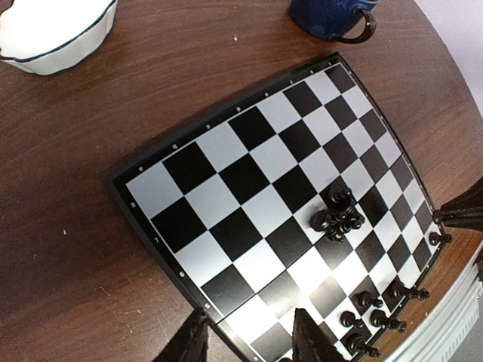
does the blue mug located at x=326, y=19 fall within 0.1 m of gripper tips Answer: no
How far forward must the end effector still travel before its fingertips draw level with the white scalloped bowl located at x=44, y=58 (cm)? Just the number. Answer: 11.6
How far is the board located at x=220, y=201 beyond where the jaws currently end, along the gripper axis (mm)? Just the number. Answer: 110
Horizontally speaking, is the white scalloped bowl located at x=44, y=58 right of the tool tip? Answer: no
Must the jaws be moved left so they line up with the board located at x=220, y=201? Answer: yes
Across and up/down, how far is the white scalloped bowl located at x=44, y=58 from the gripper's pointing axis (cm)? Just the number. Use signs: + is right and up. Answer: (-17.6, 12.6)
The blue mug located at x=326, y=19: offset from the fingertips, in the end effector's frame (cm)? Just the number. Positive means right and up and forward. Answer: (8.5, 16.4, 23.2)
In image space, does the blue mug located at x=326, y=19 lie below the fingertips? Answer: no
